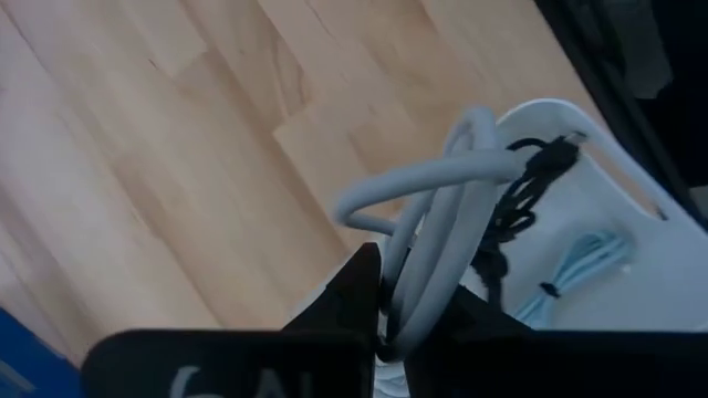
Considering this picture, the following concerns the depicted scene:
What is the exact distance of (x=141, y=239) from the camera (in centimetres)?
31.1

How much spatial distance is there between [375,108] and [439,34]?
0.217 ft

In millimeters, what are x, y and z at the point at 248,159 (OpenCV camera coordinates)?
(-86, -34, 283)

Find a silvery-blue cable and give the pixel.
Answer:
[575,271]

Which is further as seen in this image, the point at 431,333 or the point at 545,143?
the point at 545,143

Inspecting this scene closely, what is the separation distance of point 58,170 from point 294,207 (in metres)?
0.219

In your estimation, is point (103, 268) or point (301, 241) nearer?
point (301, 241)

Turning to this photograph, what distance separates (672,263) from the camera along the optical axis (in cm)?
24.3

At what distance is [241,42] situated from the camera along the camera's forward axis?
268 mm

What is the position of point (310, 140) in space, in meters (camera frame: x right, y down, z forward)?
(-0.035, -0.047, 0.273)

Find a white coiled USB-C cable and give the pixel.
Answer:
(444,210)

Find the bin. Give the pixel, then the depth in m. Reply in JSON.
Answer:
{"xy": [620, 210], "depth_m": 0.244}

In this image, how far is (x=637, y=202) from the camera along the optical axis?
0.242 meters

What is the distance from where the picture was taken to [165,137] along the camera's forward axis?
0.955 feet

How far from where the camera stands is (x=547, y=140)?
9.64 inches

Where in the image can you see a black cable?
(520, 199)

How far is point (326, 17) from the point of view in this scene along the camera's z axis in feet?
0.838

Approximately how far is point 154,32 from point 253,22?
0.083 metres

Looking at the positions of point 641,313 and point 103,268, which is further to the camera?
point 103,268

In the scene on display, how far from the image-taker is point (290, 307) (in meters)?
0.299

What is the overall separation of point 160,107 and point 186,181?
0.205 feet
